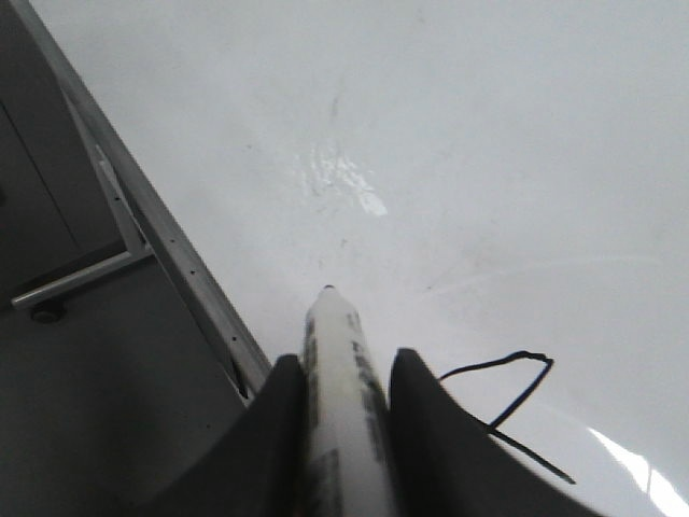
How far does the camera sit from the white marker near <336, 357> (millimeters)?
Approx. 107 millimeters.
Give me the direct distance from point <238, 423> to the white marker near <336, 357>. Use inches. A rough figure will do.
Approx. 1 inch.
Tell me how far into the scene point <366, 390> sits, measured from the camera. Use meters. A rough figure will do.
Approx. 0.10 meters.
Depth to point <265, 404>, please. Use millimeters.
Approx. 89 millimeters.
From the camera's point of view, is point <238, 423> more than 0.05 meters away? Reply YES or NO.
YES.
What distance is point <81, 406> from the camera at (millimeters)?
Approx. 1197 millimeters.
